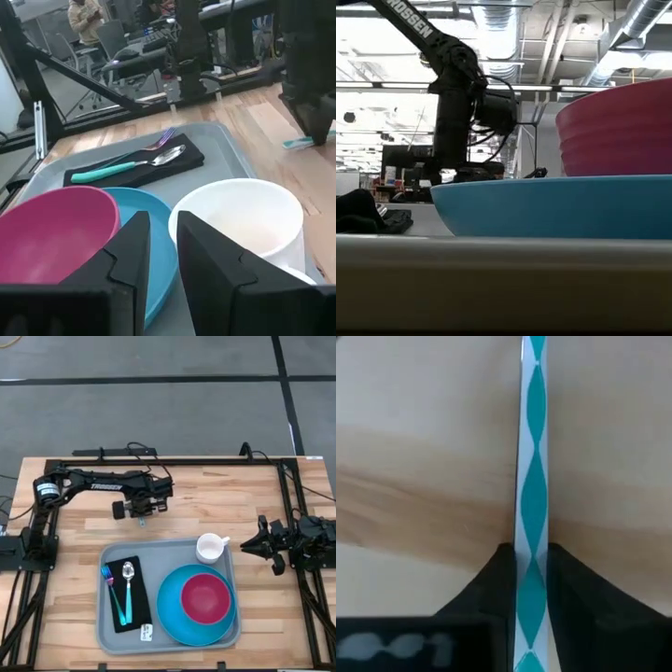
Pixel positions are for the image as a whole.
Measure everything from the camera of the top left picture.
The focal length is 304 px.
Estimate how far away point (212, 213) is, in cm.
24.1
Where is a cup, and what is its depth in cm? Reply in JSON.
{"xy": [244, 225], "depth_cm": 24.1}
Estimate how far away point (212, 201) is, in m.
0.240
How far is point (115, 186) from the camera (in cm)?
46.5
